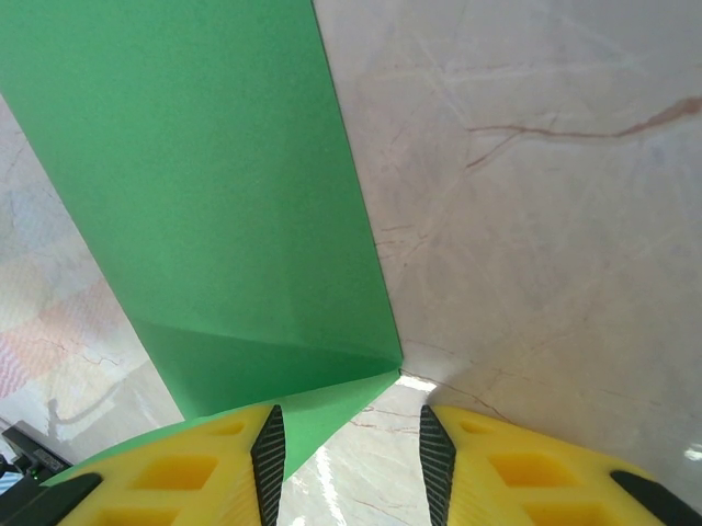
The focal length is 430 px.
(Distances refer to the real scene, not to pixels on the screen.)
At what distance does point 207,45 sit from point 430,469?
8.9 cm

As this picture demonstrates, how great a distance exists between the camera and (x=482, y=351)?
3.01 inches

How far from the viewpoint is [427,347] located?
0.273 ft

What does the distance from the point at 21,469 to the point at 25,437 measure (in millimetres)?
28

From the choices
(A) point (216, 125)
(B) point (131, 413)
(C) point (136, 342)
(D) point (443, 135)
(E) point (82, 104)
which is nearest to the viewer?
(D) point (443, 135)

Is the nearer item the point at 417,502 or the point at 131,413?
the point at 417,502

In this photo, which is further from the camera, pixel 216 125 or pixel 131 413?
pixel 131 413

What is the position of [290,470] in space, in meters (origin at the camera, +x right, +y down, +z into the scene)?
(-0.017, 0.062, 0.129)

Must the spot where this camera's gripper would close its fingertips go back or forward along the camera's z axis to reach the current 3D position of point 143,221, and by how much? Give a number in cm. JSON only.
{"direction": "forward", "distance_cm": 1.9}

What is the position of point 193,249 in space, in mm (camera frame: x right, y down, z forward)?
(-37, -4, 105)

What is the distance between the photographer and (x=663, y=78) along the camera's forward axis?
46 millimetres

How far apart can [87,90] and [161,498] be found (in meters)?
0.09

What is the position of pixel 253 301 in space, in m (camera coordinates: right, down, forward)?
(-0.022, 0.009, 0.102)

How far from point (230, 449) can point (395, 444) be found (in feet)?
0.15

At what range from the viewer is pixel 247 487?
0.07 meters

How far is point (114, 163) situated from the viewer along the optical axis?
106 millimetres

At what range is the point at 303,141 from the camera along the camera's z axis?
7.4 cm

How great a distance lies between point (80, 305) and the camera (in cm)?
17.0

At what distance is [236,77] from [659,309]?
0.07 m

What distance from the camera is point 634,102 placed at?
0.159 ft

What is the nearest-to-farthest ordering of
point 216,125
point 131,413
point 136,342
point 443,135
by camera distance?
point 443,135, point 216,125, point 136,342, point 131,413

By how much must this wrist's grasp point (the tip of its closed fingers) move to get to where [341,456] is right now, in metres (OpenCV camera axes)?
(-0.003, 0.018, 0.026)

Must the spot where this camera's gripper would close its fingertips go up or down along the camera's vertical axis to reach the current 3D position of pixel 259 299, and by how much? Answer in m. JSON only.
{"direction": "up", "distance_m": 0.027}

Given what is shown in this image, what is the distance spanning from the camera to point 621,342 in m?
0.06

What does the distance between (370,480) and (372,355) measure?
4.8cm

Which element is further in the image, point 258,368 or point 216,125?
point 258,368

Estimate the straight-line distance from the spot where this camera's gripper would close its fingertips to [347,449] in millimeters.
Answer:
28
